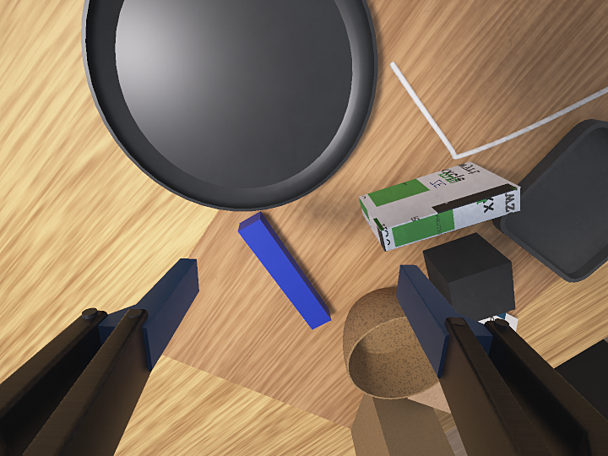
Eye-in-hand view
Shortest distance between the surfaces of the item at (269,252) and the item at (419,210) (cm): 7.8 centimetres
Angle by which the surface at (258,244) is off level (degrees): 0°
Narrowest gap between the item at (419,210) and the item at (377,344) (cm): 7.7 centimetres
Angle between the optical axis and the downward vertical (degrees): 27°
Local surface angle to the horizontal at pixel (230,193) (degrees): 28°
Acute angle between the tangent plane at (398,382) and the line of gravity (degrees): 4°
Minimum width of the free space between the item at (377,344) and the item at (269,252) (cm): 1.5 centimetres
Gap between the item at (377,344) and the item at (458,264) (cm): 0.5 centimetres
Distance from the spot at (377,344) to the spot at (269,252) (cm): 17.3 centimetres
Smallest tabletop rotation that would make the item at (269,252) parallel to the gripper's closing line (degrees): 59°
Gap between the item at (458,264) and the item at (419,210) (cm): 5.6 centimetres
